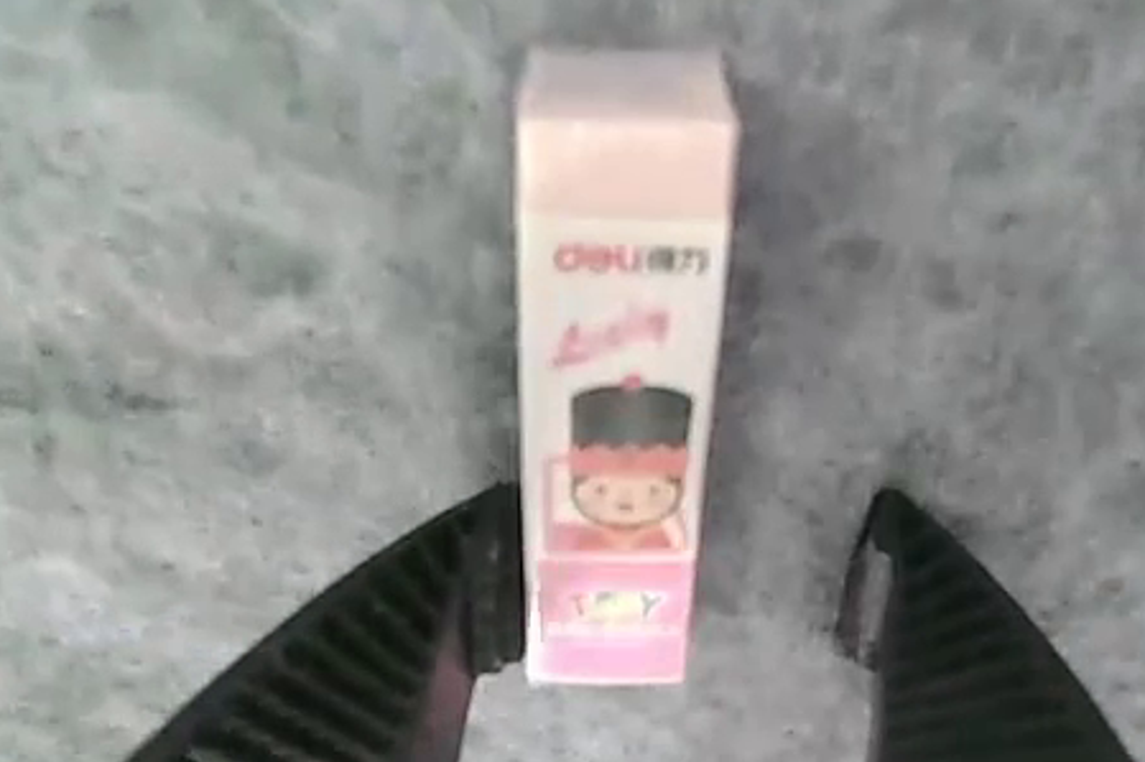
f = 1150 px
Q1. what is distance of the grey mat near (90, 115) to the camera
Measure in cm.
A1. I'd say 9.9 centimeters.

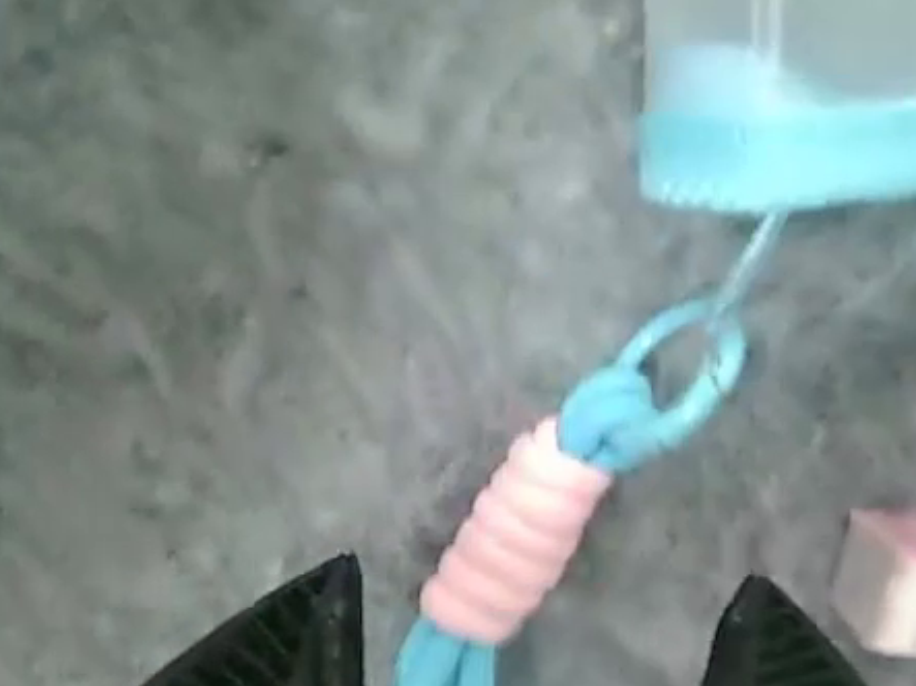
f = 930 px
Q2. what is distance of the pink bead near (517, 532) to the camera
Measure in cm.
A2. I'd say 13.6 centimeters.

